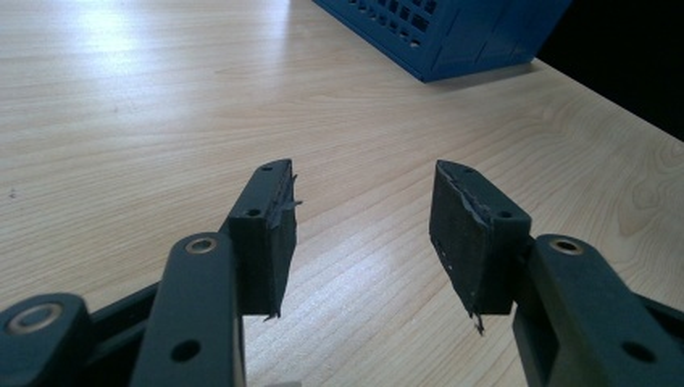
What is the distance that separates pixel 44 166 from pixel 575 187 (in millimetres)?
373

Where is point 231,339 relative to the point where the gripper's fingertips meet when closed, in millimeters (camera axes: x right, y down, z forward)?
(-21, 26, -56)

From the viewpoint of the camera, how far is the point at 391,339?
164mm

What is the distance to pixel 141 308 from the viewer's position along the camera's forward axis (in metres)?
0.069

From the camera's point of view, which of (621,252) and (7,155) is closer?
(7,155)

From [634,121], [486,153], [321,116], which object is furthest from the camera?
[634,121]

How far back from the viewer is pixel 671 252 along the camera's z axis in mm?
266

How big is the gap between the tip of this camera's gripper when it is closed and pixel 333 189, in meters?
0.116

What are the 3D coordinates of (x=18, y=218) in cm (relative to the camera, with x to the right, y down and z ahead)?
(-14.9, 1.1, 16.0)

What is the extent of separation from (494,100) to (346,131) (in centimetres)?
20.4

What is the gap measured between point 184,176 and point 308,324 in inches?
4.35

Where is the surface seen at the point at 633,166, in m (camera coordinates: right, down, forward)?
(0.295, -0.027, 0.351)

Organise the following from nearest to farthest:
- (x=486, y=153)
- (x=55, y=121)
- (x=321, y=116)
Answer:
1. (x=55, y=121)
2. (x=321, y=116)
3. (x=486, y=153)

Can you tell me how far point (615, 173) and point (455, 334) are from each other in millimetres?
275

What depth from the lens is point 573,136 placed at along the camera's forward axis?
0.369m

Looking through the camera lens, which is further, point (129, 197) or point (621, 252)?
point (621, 252)

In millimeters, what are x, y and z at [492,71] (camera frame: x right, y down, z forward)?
(190, -153, 438)

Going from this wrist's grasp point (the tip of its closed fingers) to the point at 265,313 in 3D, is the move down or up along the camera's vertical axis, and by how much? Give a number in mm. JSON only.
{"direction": "down", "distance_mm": 34}

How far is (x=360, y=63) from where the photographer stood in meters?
0.361

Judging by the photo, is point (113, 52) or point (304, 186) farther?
point (113, 52)

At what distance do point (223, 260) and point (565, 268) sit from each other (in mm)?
65

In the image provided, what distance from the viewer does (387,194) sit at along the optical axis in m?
0.233

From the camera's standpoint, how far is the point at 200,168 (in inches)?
8.18

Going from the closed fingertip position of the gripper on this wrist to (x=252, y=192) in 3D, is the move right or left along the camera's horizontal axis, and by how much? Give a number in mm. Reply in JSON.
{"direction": "left", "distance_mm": 27}

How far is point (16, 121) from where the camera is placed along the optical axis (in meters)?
0.198

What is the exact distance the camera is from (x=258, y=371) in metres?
0.141
